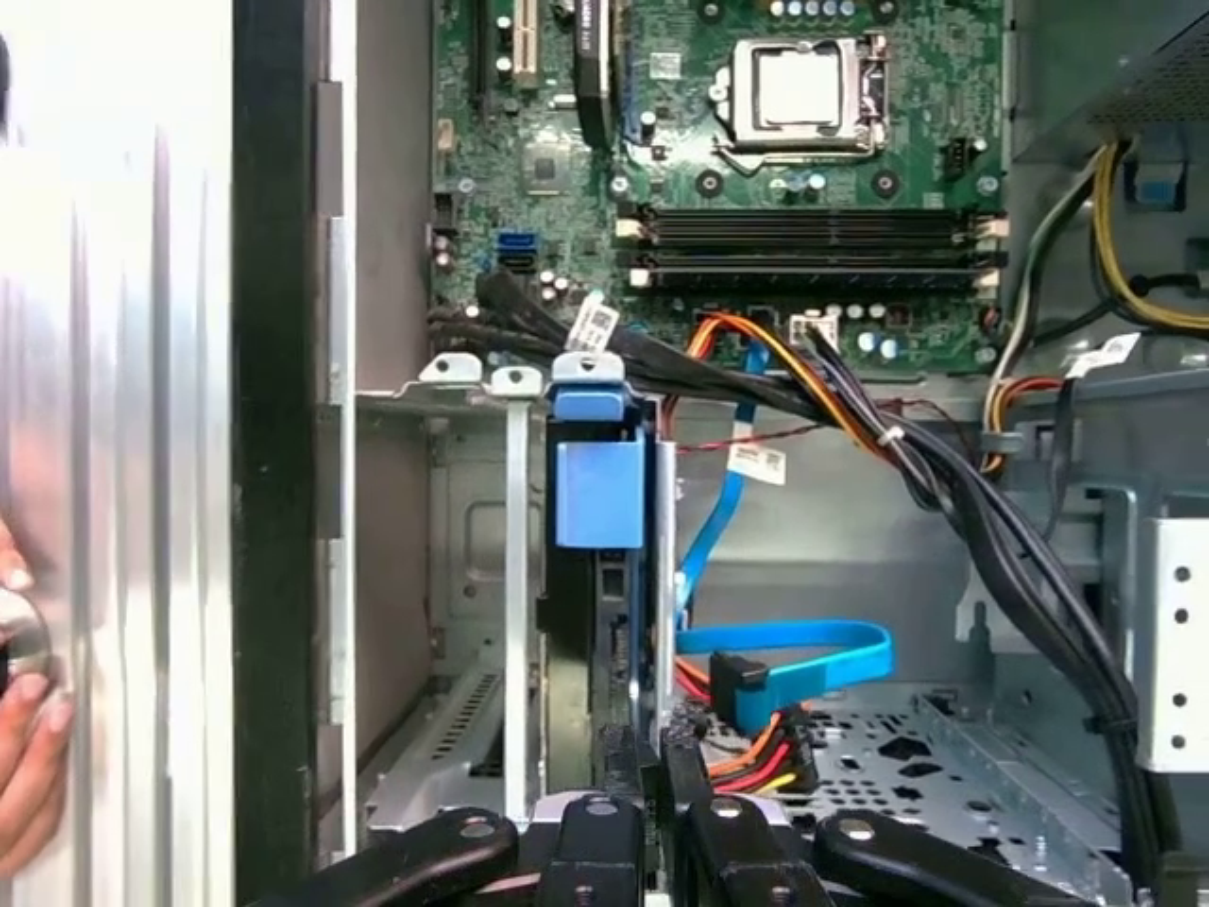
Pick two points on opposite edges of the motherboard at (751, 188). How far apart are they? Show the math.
Actual size ≈ 24.1 cm
Endpoints: (435, 188), (1002, 188)
Size in the image = 1002 - 435 = 567 px
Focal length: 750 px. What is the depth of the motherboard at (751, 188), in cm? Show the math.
Depth = focal length × actual size / size in the image = 750 × 24.1 / 567 = 31.9 cm
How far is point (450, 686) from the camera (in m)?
0.323
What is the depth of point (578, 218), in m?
0.321
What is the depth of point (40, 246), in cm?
35.2
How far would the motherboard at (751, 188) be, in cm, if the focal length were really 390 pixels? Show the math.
Depth = focal length × actual size / size in the image = 390 × 24.1 / 567 = 16.6 cm
